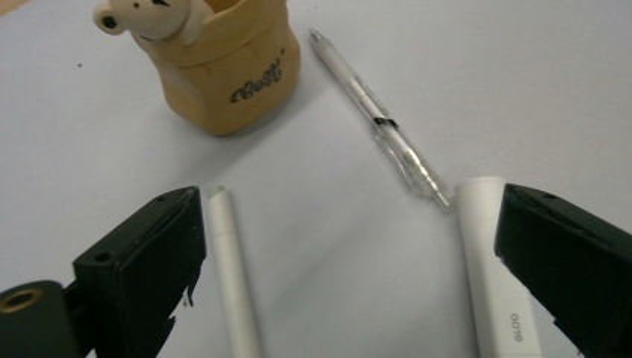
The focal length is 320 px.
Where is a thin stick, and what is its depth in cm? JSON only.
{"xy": [234, 284], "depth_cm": 16.1}
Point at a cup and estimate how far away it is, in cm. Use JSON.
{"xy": [224, 67], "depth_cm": 15.3}
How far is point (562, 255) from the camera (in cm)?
7.1
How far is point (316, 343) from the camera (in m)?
0.15
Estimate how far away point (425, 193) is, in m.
0.17
